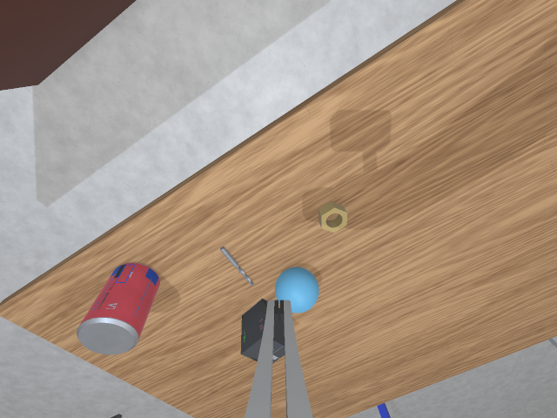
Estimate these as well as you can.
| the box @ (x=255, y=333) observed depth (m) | 0.45 |
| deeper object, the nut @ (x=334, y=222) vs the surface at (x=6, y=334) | surface at (x=6, y=334) |
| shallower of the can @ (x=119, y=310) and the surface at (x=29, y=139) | can @ (x=119, y=310) |
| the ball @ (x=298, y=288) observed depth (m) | 0.41 |
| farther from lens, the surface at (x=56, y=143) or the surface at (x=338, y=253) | surface at (x=56, y=143) |
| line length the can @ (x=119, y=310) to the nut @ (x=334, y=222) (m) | 0.32 |
